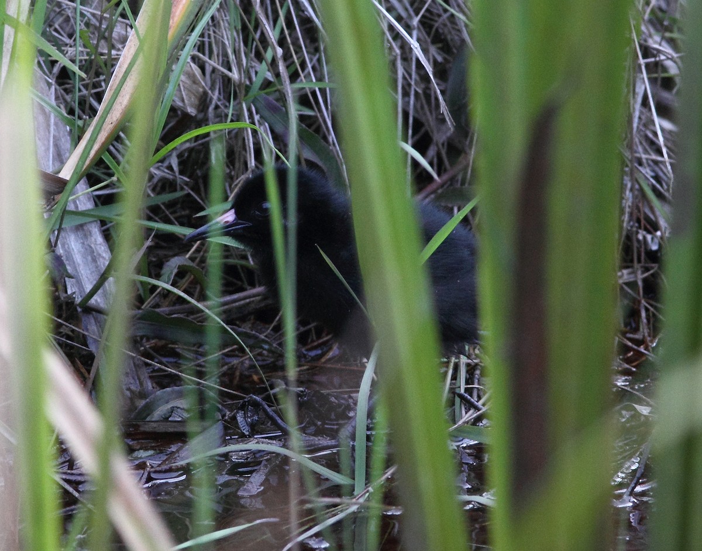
The black bird located at (343, 254) has a depth from the camera of 13.5in.
